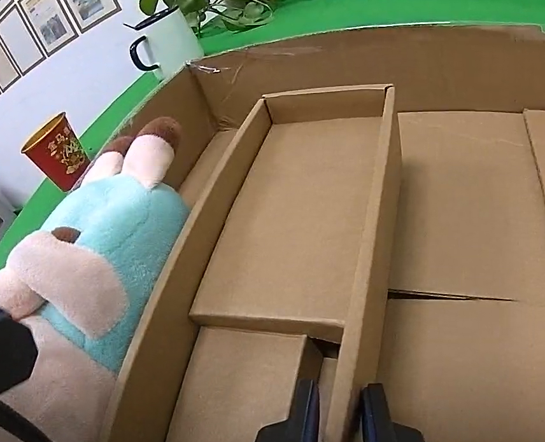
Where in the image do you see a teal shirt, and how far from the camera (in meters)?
[135,238], 0.162 meters

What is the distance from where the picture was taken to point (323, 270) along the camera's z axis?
16.0 cm

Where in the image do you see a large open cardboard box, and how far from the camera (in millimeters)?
[463, 48], 247 millimeters

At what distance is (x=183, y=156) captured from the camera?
1.101 ft

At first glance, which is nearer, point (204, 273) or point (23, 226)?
point (204, 273)

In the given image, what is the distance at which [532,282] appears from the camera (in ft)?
0.528

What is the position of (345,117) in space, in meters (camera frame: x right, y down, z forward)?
(0.042, -0.064, 0.230)

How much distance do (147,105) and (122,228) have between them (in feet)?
0.556

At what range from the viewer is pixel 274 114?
0.248m

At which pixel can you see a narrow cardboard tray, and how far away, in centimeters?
[298, 213], 18.7 centimeters

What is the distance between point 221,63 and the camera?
13.05 inches

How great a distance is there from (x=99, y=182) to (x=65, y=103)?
1771 millimetres

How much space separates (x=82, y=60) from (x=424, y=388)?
5.615 feet

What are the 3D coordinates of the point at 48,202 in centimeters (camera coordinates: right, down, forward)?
(-30.8, -3.8, 47.8)

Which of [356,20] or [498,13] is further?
[356,20]

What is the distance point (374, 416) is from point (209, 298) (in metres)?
0.098

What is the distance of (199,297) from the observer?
17.2 cm

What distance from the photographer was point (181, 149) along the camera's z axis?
33.4 cm

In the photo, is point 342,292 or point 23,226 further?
point 23,226

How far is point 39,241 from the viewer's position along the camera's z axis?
14.5 centimetres
